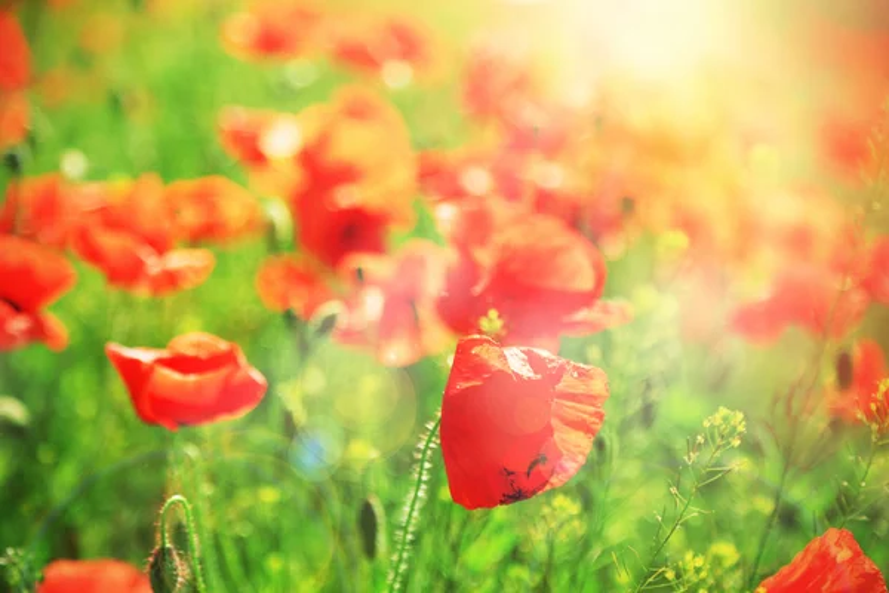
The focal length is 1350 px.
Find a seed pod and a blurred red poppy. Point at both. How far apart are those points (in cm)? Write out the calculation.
Seed pod: at (372, 527), depth ≈ 46.5 cm
Blurred red poppy: at (525, 279), depth ≈ 47.6 cm
Difference in the image plane ≈ 10.0 cm
Depth difference = 47.6 - 46.5 = 1.1 cm
Distance = √(difference in the image plane² + depth difference²) = √(10.0² + 1.1²) = 10.1 cm
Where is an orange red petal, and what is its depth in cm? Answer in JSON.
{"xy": [516, 421], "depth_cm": 39.3}
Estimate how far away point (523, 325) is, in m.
0.472
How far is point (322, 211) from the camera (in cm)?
63.8
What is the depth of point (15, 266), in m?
0.526
